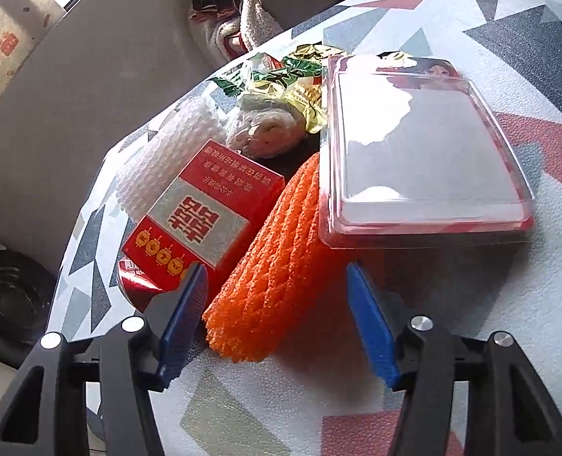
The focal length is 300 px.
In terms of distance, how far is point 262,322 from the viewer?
0.395 feet

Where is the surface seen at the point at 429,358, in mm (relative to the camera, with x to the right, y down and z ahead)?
(38, 35, 64)

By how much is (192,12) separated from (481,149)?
116.1 cm

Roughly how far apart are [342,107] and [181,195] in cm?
10.2

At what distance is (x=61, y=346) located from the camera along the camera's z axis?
61 mm

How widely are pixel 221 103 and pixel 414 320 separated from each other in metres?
0.390

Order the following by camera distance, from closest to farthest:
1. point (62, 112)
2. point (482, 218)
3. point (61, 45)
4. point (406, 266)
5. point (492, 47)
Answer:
point (482, 218) < point (406, 266) < point (492, 47) < point (61, 45) < point (62, 112)

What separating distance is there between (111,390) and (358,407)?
11.1 cm

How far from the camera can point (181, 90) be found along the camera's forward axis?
1.116 meters

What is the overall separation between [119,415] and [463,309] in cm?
13.4

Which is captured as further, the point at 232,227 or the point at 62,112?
the point at 62,112

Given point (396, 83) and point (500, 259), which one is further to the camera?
point (396, 83)

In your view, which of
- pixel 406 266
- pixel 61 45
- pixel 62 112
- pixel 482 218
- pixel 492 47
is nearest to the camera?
pixel 482 218

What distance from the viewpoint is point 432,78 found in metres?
0.153

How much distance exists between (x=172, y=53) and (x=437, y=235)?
1.262m

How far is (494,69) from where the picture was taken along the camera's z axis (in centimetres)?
15.4

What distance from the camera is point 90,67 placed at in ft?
2.841

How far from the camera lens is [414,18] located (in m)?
0.240

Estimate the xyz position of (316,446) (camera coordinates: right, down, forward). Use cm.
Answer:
(1.8, 11.1, 11.7)

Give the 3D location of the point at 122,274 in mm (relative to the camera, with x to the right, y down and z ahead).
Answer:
(-110, 35, 183)

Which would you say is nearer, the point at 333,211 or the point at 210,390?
the point at 333,211

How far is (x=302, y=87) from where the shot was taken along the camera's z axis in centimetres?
18.4

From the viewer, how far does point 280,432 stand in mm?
131
